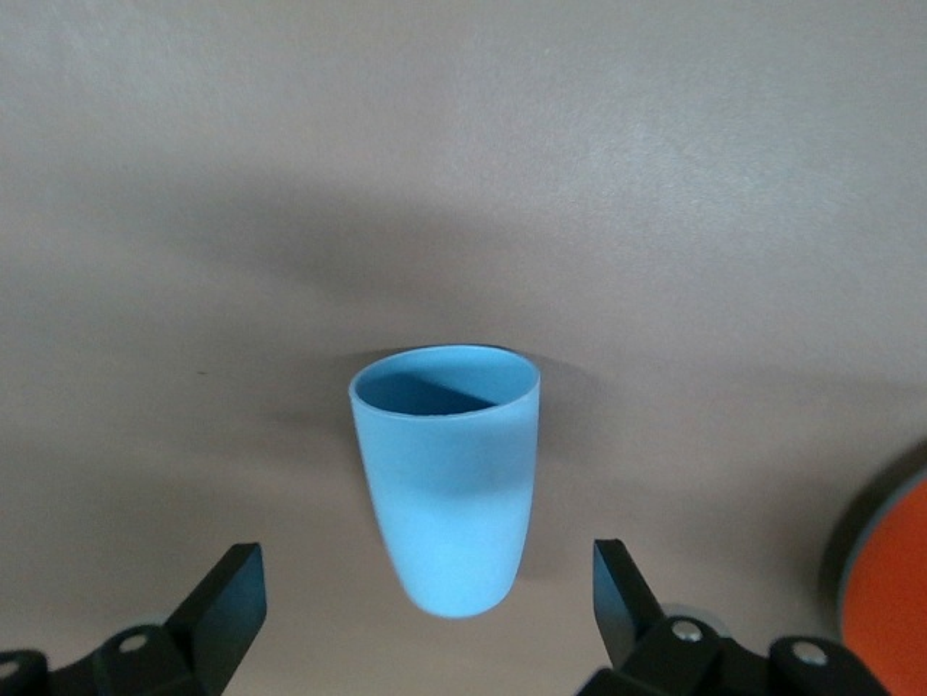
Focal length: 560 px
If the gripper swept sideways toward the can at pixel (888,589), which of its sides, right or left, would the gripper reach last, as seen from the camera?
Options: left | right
right
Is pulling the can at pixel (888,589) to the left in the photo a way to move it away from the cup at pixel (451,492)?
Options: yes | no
no
